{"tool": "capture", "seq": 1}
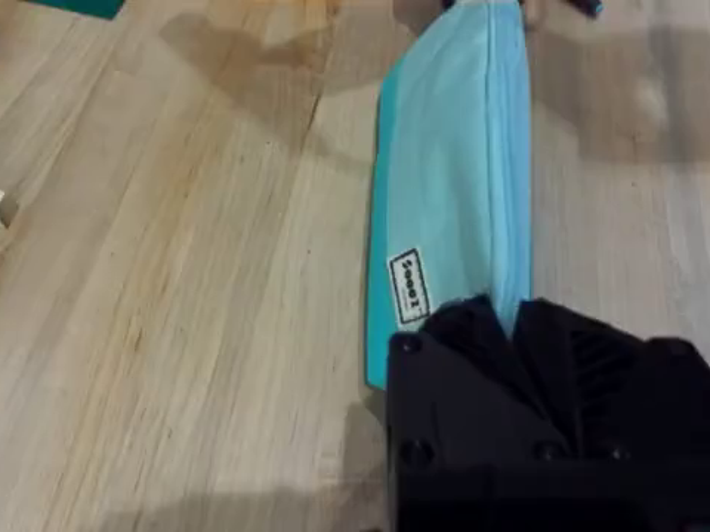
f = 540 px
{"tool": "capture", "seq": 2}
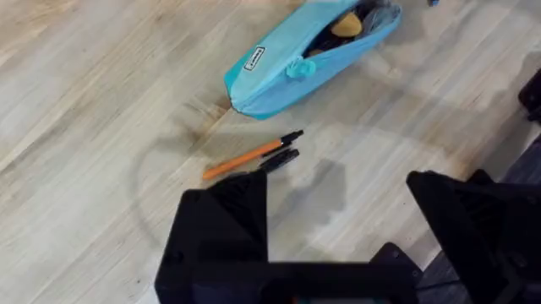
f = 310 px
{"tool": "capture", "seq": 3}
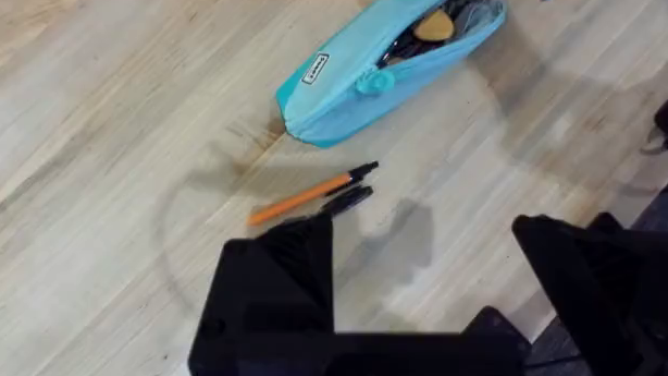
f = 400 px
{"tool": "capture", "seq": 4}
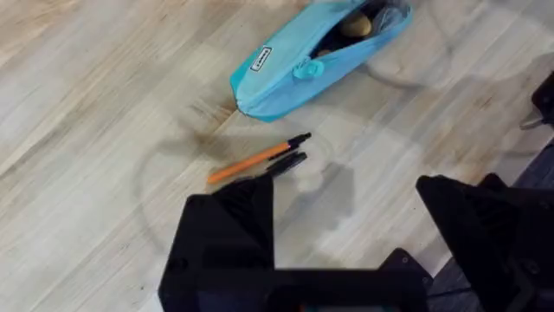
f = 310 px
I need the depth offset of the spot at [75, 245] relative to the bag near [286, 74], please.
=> 2.2in.
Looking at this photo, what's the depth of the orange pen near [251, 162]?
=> 15.9in.
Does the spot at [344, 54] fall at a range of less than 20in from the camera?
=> Yes.
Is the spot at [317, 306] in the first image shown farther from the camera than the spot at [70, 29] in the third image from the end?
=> No.
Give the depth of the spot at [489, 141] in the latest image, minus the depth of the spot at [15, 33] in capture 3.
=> 3.2in.
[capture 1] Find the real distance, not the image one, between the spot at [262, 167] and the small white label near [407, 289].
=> 5.2in.
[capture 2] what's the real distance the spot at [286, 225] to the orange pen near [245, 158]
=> 4.2in.
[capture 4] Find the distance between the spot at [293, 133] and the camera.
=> 16.5in.
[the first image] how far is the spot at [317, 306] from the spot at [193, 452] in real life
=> 3.6in.
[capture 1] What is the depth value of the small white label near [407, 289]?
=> 9.7in.
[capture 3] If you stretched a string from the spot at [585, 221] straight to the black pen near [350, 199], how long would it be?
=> 10.9in.
